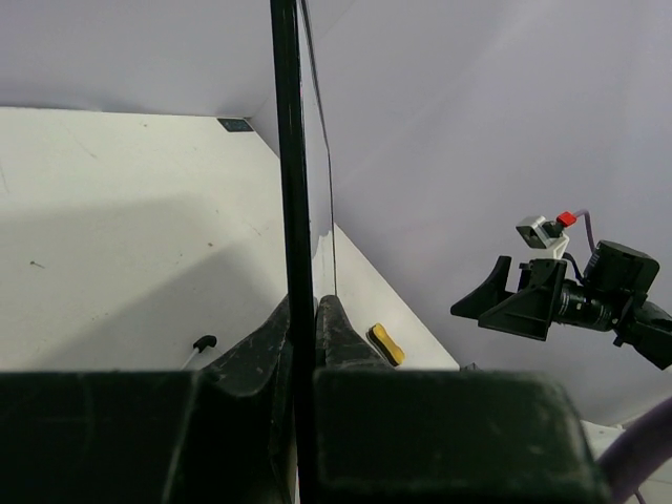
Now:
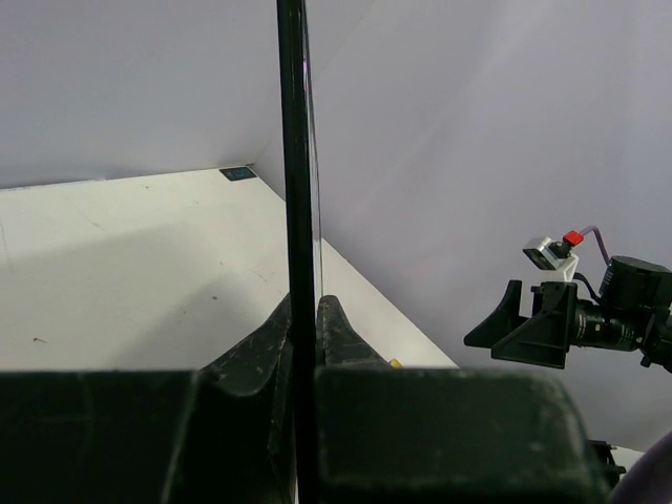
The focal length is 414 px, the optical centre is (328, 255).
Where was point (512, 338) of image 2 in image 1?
[499, 309]
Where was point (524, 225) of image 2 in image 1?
[516, 205]
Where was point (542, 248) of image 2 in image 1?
[535, 226]
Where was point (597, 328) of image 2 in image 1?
[579, 306]
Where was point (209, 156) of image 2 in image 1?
[207, 104]
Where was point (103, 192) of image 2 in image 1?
[100, 125]
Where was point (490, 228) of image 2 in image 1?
[483, 206]
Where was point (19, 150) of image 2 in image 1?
[15, 65]
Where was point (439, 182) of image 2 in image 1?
[438, 155]
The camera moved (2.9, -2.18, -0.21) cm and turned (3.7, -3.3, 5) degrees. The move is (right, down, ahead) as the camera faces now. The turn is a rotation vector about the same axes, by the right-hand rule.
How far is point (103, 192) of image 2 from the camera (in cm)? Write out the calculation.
Match in image 1: (100, 125)
Lens distortion: small
With the camera's turn undone = (100, 125) rotated by (-3.7, 3.3, -5) degrees = (125, 175)
Shift in x = 125 − 103 = 22 px
Pixels from centre = 125 − 328 = -203 px
Depth = (focal length × move right − pixels from centre × move ahead) / shift = (414 × 2.9 − (-203) × (-0.21)) / 22 = (1200.6 − 42.63) / 22 = 1157.97 / 22 = 52.6 cm
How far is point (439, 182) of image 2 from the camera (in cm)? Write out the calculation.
Match in image 1: (438, 155)
Lens distortion: small
With the camera's turn undone = (438, 155) rotated by (-3.7, 3.3, -5) degrees = (454, 171)
Shift in x = 454 − 439 = 15 px
Pixels from centre = 454 − 328 = 126 px
Depth = (focal length × move right − pixels from centre × move ahead) / shift = (414 × 2.9 − 126 × (-0.21)) / 15 = (1200.6 − (-26.46)) / 15 = 1227.06 / 15 = 81.8 cm
